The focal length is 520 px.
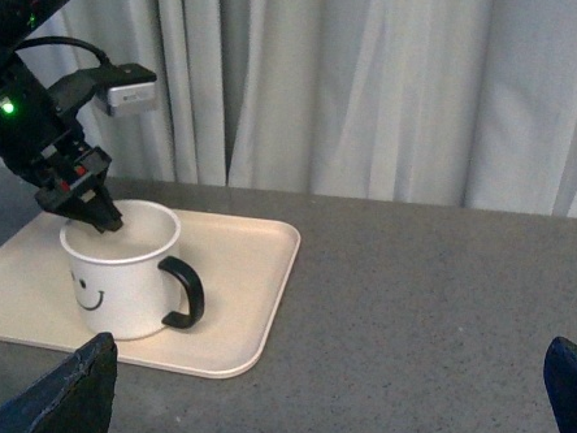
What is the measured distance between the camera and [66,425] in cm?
7.8

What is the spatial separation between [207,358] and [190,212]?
22.9cm

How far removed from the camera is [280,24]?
0.573 metres

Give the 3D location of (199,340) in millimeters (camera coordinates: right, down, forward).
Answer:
(-76, 105, 438)

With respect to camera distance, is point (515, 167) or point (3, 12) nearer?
point (3, 12)

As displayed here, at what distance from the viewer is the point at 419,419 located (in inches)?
14.44

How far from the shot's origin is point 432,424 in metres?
0.363

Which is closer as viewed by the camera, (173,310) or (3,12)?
(3,12)

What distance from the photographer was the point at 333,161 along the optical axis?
2.063ft

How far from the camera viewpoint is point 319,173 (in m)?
0.654

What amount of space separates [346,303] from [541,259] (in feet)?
0.733

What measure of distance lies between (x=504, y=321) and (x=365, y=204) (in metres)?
0.243

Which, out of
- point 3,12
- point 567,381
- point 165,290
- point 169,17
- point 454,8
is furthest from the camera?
point 169,17

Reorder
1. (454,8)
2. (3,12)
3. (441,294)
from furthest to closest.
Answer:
(454,8) > (441,294) > (3,12)

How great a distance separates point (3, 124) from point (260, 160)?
36.2 centimetres

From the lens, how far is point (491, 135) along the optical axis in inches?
22.60

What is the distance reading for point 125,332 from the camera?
0.423 m

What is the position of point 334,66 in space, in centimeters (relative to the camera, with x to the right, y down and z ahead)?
(5.0, -16.2, 56.7)

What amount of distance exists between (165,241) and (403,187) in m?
0.321

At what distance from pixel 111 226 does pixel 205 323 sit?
117 millimetres

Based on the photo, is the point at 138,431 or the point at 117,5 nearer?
the point at 138,431

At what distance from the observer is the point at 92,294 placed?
39.4 centimetres

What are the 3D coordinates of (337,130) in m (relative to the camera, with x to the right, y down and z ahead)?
(0.056, -0.099, 0.603)
